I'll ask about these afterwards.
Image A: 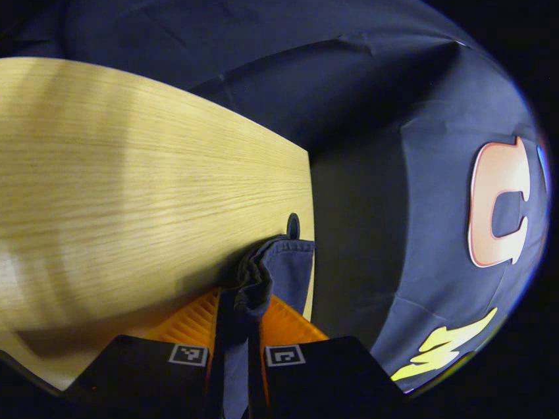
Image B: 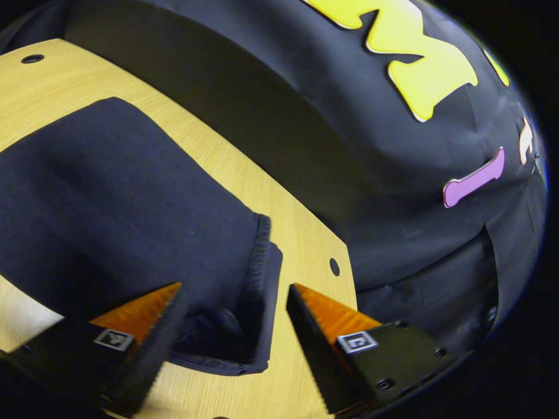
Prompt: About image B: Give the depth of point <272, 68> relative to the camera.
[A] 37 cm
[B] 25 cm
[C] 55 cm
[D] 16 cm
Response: [B] 25 cm

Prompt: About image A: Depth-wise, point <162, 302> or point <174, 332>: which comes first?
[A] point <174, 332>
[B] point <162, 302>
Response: [A] point <174, 332>

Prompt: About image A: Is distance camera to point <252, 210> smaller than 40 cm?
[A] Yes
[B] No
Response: [A] Yes

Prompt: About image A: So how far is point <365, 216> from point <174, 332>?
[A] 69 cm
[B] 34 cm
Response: [B] 34 cm

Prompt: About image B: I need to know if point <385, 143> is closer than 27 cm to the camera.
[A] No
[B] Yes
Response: [A] No

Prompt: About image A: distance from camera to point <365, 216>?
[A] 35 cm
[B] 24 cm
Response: [A] 35 cm

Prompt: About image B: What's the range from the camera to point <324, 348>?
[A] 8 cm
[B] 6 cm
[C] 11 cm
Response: [A] 8 cm

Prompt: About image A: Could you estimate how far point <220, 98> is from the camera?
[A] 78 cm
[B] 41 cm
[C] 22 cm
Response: [B] 41 cm

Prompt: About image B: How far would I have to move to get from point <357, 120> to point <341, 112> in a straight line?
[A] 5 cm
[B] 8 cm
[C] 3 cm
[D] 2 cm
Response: [C] 3 cm

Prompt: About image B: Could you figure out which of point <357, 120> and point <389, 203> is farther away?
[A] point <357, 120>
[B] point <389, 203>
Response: [B] point <389, 203>

